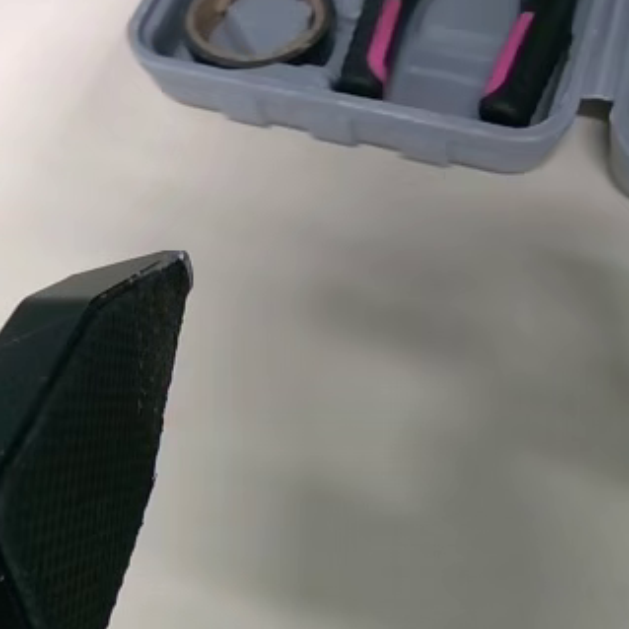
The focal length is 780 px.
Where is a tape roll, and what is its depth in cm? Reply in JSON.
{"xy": [209, 2], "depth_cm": 21.7}
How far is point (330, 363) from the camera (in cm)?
17.3
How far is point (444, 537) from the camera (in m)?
0.16
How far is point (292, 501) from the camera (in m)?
0.16
